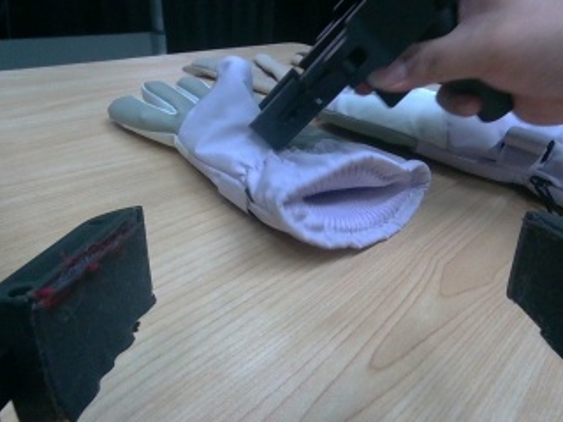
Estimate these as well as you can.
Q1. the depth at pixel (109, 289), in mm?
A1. 72 millimetres

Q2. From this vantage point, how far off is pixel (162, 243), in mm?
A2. 200 millimetres

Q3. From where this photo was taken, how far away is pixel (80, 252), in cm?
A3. 6.7 centimetres

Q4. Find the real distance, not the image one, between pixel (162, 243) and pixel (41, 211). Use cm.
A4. 7.4 centimetres

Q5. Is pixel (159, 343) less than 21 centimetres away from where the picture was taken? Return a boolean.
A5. true

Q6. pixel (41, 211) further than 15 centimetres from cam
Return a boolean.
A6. true

